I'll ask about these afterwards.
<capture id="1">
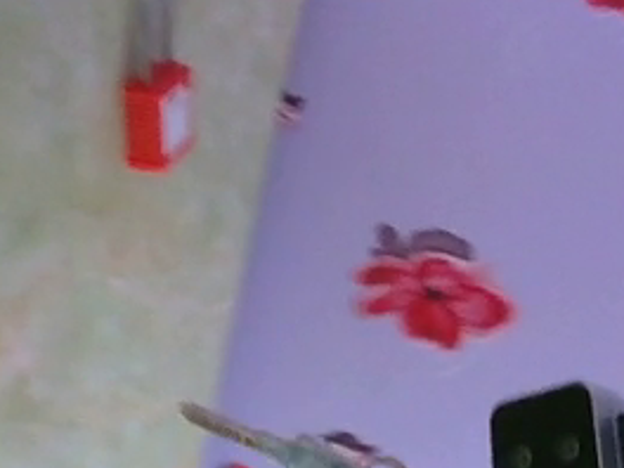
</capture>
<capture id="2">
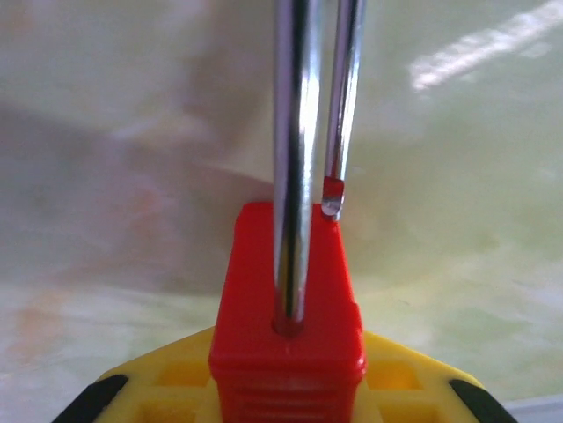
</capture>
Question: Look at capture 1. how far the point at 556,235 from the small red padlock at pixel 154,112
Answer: 0.351 m

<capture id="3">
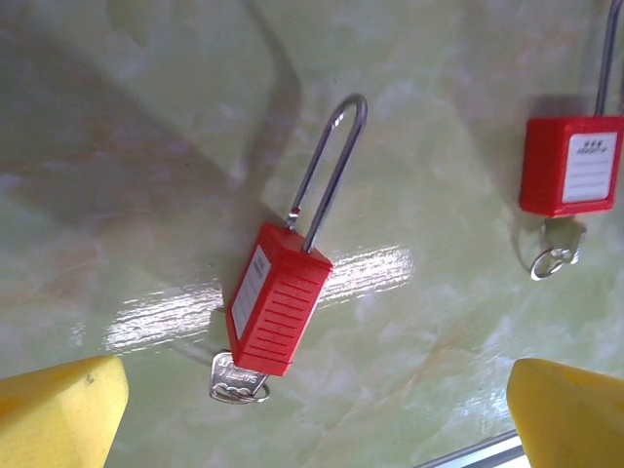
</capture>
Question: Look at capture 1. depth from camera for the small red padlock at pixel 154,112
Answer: 0.444 m, roughly.

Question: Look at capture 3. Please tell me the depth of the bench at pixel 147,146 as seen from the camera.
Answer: Roughly 0.141 m.

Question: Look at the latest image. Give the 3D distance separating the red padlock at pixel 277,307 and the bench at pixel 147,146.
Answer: That's roughly 0.076 m.

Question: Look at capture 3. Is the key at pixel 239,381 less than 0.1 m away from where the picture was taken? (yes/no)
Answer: No.

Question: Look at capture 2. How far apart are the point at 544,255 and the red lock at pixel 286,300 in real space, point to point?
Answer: approx 0.073 m

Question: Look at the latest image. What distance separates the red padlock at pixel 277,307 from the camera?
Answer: 0.130 m.

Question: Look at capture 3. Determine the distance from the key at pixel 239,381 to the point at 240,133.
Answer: About 0.111 m, straight-line.

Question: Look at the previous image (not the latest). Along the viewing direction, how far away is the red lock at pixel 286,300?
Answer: Close to 0.052 m.

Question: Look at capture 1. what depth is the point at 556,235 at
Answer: Looks like 0.680 m.

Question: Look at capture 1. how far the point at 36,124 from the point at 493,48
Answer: Just about 0.418 m.

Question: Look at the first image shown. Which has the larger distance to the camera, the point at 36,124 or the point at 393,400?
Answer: The farther one is the point at 393,400.

